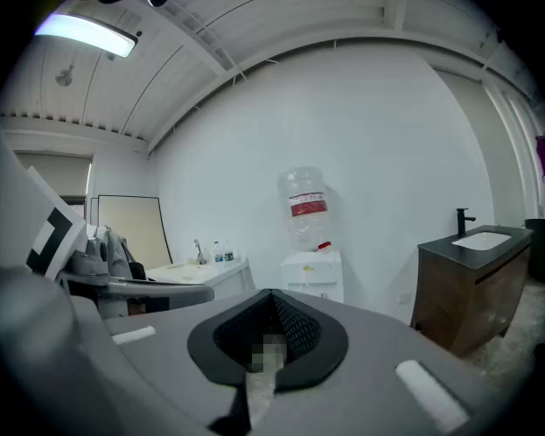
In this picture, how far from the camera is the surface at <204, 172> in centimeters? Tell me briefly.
It's 117.0 cm away.

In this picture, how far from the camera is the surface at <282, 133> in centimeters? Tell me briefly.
It's 87.1 cm away.

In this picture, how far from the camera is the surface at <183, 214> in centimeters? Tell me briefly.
It's 131.3 cm away.

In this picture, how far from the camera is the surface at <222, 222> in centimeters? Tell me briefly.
It's 108.2 cm away.

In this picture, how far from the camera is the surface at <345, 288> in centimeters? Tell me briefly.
It's 74.2 cm away.

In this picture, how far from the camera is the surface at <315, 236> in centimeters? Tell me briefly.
It's 60.7 cm away.

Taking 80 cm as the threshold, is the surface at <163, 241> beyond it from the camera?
yes

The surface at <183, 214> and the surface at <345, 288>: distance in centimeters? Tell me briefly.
My estimate is 166.7 cm.

